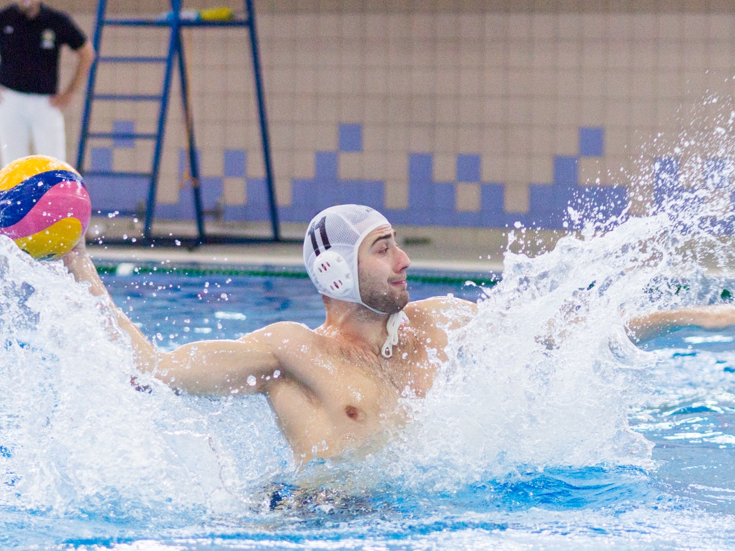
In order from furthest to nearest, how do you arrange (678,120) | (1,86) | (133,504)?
1. (678,120)
2. (1,86)
3. (133,504)

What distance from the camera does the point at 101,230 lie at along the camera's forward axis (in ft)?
60.5

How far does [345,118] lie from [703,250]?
13.7ft

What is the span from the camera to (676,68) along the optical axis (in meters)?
18.6

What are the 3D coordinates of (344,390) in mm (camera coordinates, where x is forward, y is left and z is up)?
(5660, 58, -294)

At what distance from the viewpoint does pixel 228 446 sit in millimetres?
6260

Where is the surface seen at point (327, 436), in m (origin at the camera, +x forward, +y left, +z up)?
(5.59, 0.10, -0.40)

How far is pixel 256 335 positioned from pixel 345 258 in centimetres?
31

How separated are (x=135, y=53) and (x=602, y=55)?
4.20 meters

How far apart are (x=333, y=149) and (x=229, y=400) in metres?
13.7

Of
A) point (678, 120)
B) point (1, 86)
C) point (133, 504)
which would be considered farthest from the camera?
point (678, 120)

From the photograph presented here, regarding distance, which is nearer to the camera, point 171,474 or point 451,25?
point 171,474

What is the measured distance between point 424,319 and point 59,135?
989 centimetres

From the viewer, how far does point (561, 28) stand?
61.7 ft

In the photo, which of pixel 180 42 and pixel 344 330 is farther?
pixel 180 42

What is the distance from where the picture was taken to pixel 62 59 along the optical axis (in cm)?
2001

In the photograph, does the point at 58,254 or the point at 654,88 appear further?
the point at 654,88

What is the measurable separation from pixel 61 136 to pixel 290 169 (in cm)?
416

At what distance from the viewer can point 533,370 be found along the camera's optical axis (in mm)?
6301

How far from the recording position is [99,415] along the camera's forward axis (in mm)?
5673

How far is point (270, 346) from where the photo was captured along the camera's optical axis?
565 cm

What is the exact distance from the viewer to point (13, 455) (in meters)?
6.69

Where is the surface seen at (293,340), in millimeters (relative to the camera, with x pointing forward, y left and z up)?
(5693, 190, -167)
